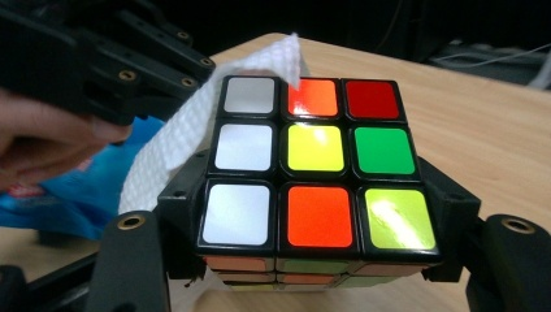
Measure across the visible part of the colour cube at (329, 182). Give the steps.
Physical size ≈ 5.9 cm
Edge pixels: (207, 182), (422, 182)
Apparent size = 422 − 207 = 215 px
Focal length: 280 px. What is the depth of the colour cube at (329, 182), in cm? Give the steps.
Distance from the camera = focal length × physical size ÷ apparent size = 280 × 5.9 ÷ 215 = 7.7 cm
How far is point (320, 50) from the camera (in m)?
0.530
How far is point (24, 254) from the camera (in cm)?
24.7
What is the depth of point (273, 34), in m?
0.639
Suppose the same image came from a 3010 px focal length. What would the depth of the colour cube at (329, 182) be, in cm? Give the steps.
Distance from the camera = focal length × physical size ÷ apparent size = 3010 × 5.9 ÷ 215 = 82.6 cm
